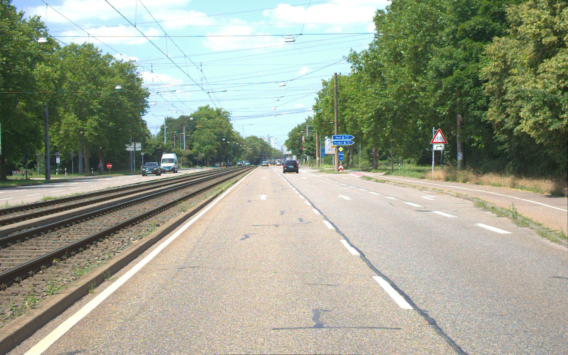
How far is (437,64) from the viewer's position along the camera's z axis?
60.5 m

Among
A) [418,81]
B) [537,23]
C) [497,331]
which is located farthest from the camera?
[418,81]

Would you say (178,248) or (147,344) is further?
(178,248)

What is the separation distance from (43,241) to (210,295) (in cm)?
845

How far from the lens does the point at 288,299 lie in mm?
11678

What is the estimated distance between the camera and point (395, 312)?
10.7m

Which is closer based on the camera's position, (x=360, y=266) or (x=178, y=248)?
(x=360, y=266)

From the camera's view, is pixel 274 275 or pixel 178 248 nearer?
pixel 274 275

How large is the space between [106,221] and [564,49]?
20563 millimetres

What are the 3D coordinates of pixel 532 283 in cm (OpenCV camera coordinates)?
(330, 144, 1337)

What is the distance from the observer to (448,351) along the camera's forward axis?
842 cm

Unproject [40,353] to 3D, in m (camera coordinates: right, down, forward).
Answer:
(-1.99, 1.47, 8.34)

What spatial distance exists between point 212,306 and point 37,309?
227 centimetres

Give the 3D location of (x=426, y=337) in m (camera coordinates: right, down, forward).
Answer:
(1.32, 1.48, 9.23)

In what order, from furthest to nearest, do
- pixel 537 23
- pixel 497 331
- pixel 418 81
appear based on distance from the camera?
1. pixel 418 81
2. pixel 537 23
3. pixel 497 331

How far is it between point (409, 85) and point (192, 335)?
6222cm

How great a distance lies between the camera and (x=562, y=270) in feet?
48.8

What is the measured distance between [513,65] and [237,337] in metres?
38.1

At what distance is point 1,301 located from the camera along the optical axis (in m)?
11.4

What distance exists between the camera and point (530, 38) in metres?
47.3

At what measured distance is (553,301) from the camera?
1164cm

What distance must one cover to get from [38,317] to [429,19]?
53445 mm

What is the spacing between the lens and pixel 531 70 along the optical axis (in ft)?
135
